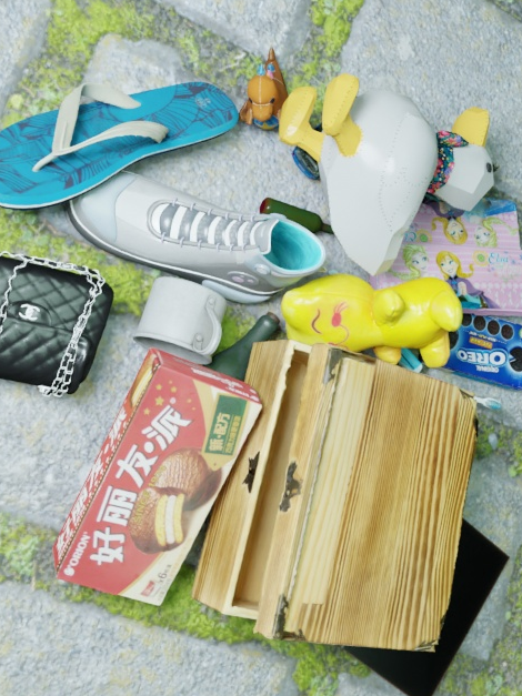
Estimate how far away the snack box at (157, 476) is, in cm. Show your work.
Edge pixels: (209, 368), (100, 591)
Physical size: about 24.5 cm
Size in pixels = sqrt((209 - 100)^2 + (591 - 368)^2) = 248 px
Focal length: about 1020 px
Distance from the camera = focal length * physical size / size in pixels = 1020 * 24.5 / 248 = 100.8 cm
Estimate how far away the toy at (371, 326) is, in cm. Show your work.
Edge pixels: (281, 315), (461, 323)
Physical size: about 19.7 cm
Size in pixels = sqrt((461 - 281)^2 + (323 - 315)^2) = 180 px
Distance from the camera = focal length * physical size / size in pixels = 1020 * 19.7 / 180 = 111.6 cm
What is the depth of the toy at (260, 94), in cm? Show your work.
Edge pixels: (273, 48), (250, 124)
Physical size: about 8.8 cm
Size in pixels = sqrt((273 - 250)^2 + (124 - 48)^2) = 79 px
Distance from the camera = focal length * physical size / size in pixels = 1020 * 8.8 / 79 = 113.6 cm
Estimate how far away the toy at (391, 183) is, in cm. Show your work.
Edge pixels: (296, 88), (393, 263)
Physical size: about 22.1 cm
Size in pixels = sqrt((393 - 296)^2 + (263 - 88)^2) = 200 px
Distance from the camera = focal length * physical size / size in pixels = 1020 * 22.1 / 200 = 112.7 cm
